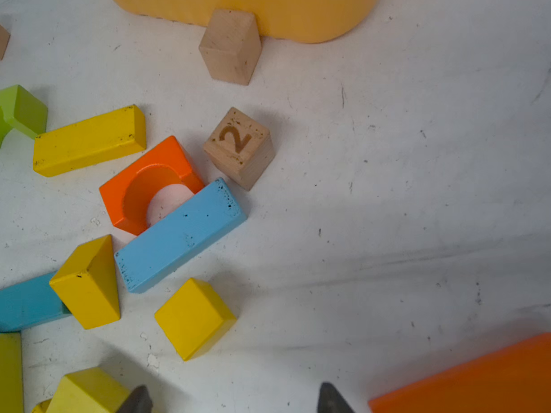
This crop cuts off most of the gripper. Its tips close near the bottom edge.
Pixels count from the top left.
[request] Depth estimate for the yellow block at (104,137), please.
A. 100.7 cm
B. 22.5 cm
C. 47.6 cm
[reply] B.
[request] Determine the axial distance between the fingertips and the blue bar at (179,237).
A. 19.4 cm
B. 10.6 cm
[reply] B.
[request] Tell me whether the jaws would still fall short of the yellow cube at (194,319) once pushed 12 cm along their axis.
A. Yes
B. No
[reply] B.
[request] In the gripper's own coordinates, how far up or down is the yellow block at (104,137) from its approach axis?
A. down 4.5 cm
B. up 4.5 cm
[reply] B.
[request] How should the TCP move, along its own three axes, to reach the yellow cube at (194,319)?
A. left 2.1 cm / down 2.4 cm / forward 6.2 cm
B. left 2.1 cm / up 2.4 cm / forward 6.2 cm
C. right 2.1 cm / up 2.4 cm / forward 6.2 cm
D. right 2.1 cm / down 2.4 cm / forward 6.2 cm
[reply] A.
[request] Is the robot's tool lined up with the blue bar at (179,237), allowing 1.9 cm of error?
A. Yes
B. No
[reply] B.
